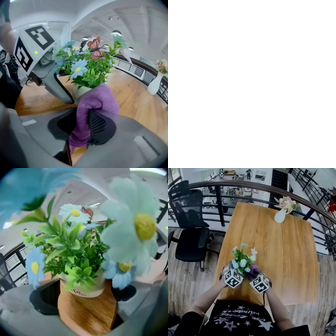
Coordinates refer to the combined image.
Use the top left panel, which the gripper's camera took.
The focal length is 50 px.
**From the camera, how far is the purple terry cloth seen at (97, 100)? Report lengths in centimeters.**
roughly 9.3 centimeters

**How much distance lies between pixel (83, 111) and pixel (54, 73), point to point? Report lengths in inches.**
roughly 4.0 inches

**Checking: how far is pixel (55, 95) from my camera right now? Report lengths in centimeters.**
roughly 10.5 centimeters

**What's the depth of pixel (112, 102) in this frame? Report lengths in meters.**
roughly 0.094 meters

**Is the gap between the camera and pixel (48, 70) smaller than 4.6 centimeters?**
nope

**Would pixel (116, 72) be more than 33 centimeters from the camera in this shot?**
yep

